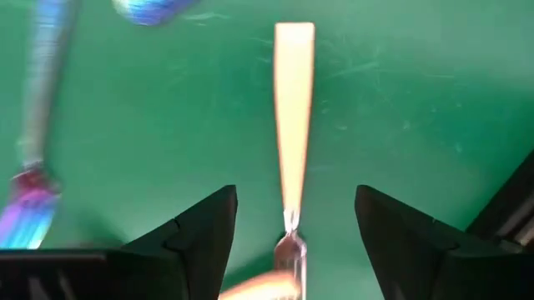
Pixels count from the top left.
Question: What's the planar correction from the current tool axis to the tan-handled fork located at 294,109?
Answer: Right: 0.3 cm and up: 2.4 cm.

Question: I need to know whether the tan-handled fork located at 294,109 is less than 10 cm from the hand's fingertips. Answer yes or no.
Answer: Yes.

